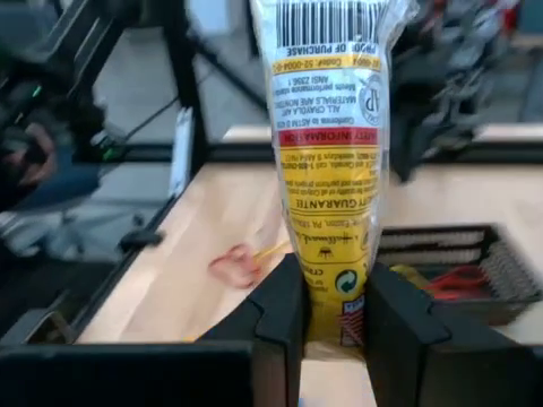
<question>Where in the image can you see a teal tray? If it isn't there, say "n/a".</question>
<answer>n/a</answer>
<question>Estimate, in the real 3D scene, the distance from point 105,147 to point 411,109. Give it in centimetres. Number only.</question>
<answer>60</answer>
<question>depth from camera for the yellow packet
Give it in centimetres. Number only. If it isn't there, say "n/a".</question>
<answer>8</answer>
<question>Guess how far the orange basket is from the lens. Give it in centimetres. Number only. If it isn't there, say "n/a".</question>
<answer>n/a</answer>
